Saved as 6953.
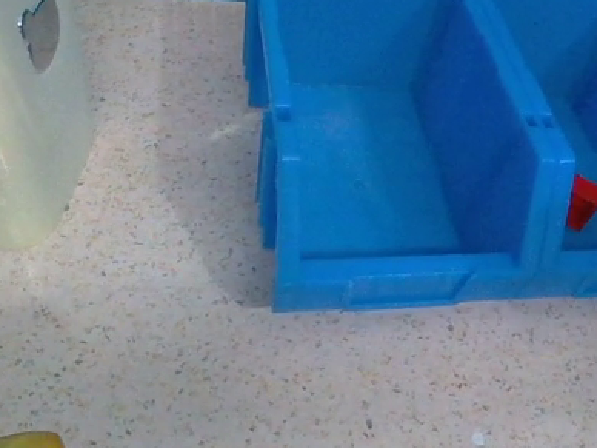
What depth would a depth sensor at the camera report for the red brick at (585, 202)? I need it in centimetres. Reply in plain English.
Judging by eye, the red brick at (585, 202) is 41.5 cm from the camera.

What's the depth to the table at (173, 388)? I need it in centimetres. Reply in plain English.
From the lens, the table at (173, 388) is about 32.9 cm away.

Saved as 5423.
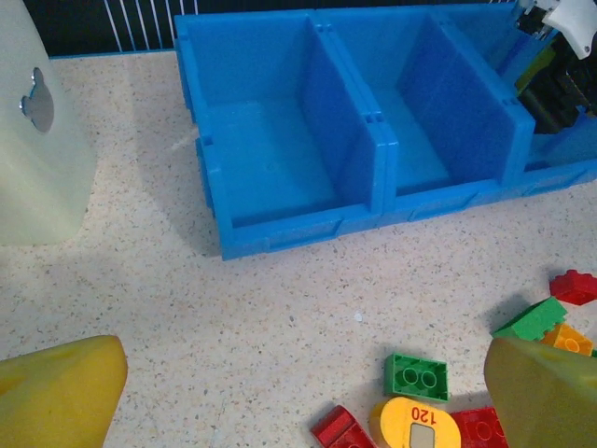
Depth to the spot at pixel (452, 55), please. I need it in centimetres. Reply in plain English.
The spot at pixel (452, 55) has a depth from the camera of 40.8 cm.

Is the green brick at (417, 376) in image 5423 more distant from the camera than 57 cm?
No

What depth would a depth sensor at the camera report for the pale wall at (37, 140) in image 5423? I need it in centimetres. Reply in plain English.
The photo places the pale wall at (37, 140) in image 5423 at a depth of 27.3 cm.

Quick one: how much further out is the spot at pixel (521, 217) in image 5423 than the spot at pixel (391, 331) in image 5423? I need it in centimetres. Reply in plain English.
Subtracting the depth of the spot at pixel (391, 331) in image 5423 from that of the spot at pixel (521, 217) in image 5423 gives 9.2 cm.

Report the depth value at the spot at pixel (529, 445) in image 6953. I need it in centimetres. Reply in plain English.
The range from the camera to the spot at pixel (529, 445) in image 6953 is 32.8 cm.

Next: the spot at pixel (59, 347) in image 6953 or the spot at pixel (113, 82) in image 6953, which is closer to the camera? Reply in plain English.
In the comparison between the spot at pixel (59, 347) in image 6953 and the spot at pixel (113, 82) in image 6953, the closer to the camera is the spot at pixel (59, 347) in image 6953.

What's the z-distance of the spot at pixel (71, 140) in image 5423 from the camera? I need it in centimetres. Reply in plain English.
The range from the camera to the spot at pixel (71, 140) in image 5423 is 32.7 cm.

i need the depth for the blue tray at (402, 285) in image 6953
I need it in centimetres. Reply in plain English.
From where the picture was taken, the blue tray at (402, 285) in image 6953 is about 33.3 cm away.

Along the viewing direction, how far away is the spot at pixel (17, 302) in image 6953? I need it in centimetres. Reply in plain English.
Measured from the camera, the spot at pixel (17, 302) in image 6953 is 35.2 cm away.

